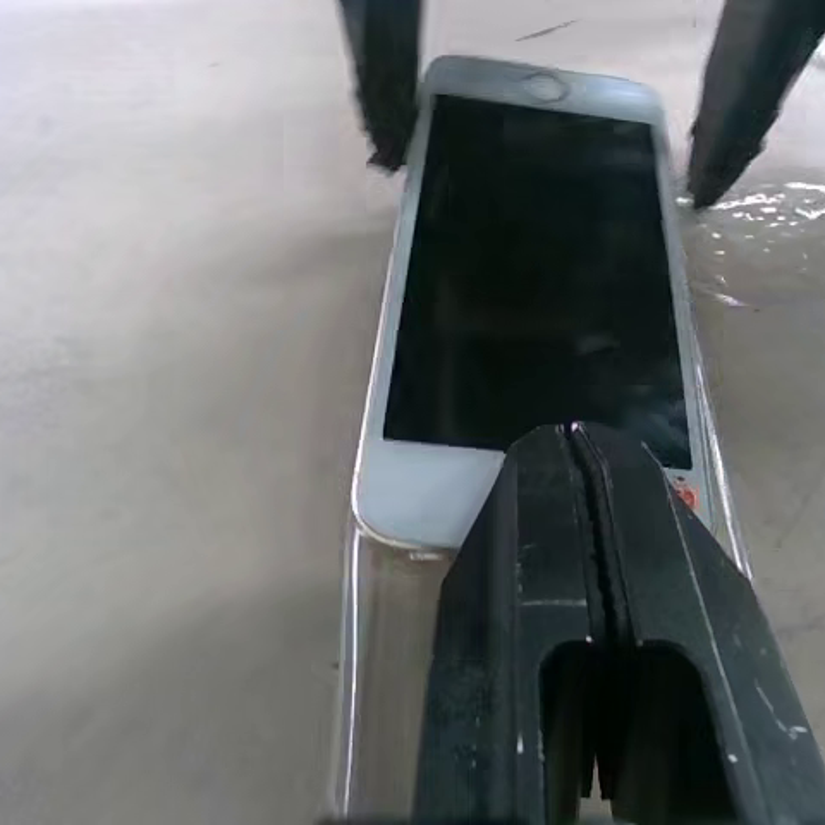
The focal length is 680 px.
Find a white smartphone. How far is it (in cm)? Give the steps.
Pixel: (574, 181)
Edge pixels: (382, 309), (684, 279)
Size in pixels = √((684 − 382)² + (309 − 279)²) = 303 px
Real size ≈ 5.7 cm
Depth = focal length × real size ÷ size in pixels = 680 × 5.7 ÷ 303 = 12.8 cm
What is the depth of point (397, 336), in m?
0.117
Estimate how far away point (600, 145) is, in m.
0.144
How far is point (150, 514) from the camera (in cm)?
11.2
